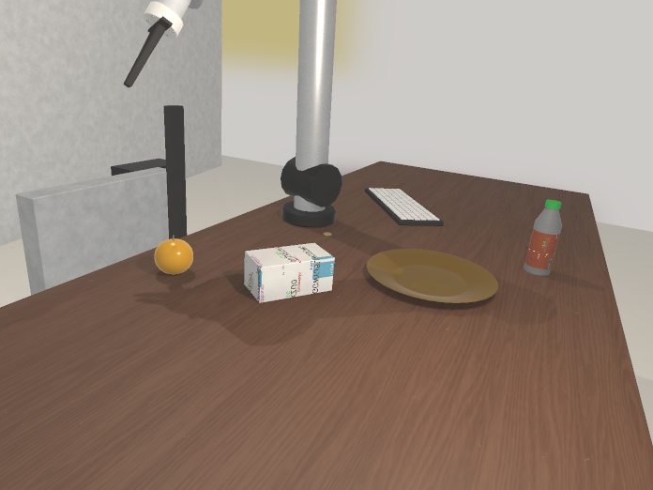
From the camera, how far is the bottle at (544, 239), in meters? A rough figure will do. Leave out the unit.
Answer: 0.97
Camera distance of the box at (288, 271), in meters? A rough figure will do. Leave out the unit.
Answer: 0.79
When you look at this picture and think about how far things are from the camera, which would you say is nearer, the keyboard at (402, 207) or the spot at (91, 443)?
Answer: spot at (91, 443)
Depth of the spot at (356, 178) from the viewer, in meters? A rough figure will do. Leave out the unit.
Answer: 1.77
Looking at this photo, what's the depth of the plate at (432, 275), in meters? A rough figure will do. Leave out the unit.
Answer: 0.94
How far back from the lens is the spot at (613, 365), in meters? A rough figure will do. Leave out the unit.
Answer: 0.69
What's the camera-distance offset of the spot at (399, 206) beyond the spot at (368, 277), in meters? A rough figure will do. Leave out the unit.
Answer: 0.45
